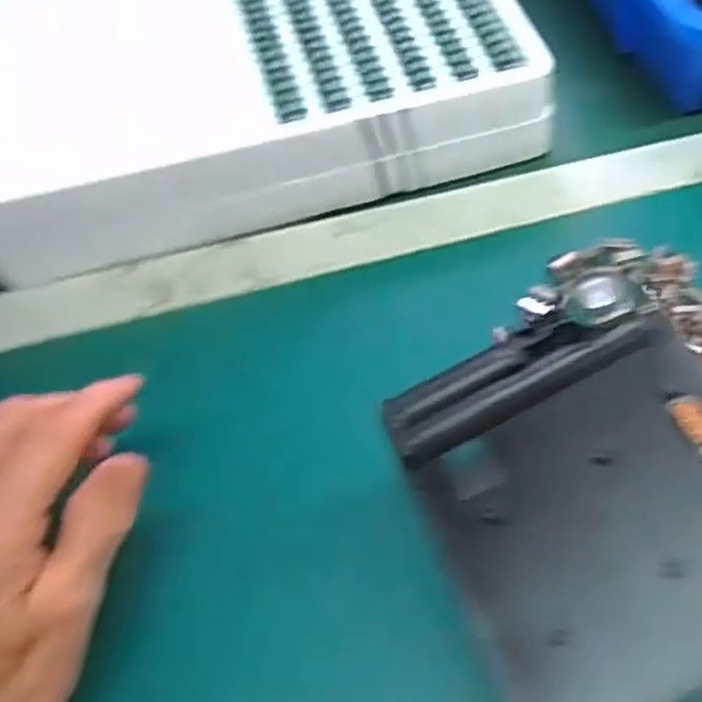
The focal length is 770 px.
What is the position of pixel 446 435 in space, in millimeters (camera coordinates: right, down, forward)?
(34, 29, 264)

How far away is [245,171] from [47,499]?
0.18 m

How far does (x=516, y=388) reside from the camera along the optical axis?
0.26m

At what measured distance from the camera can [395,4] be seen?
1.617 feet

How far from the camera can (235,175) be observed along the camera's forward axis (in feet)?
1.36

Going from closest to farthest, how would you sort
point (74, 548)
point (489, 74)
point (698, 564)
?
point (698, 564) < point (74, 548) < point (489, 74)

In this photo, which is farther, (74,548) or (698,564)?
(74,548)

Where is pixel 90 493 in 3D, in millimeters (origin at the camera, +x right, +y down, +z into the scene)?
(-89, 52, 314)

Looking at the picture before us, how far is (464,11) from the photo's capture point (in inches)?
18.82

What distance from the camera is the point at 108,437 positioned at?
1.184 feet

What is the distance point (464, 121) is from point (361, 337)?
0.14m

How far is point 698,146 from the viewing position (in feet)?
1.46

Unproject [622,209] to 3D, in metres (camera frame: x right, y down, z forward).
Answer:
(0.159, -0.083, 0.427)

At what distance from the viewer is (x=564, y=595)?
0.23m

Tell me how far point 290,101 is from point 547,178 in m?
0.15

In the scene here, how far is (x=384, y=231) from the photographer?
0.45 m

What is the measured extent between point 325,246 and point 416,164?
0.07 m

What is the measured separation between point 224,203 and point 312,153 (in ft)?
0.18

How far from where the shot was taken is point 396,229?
0.45m

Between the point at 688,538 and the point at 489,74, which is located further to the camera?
the point at 489,74

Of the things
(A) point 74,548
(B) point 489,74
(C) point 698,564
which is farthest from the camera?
(B) point 489,74

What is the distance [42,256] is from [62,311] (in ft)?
0.11
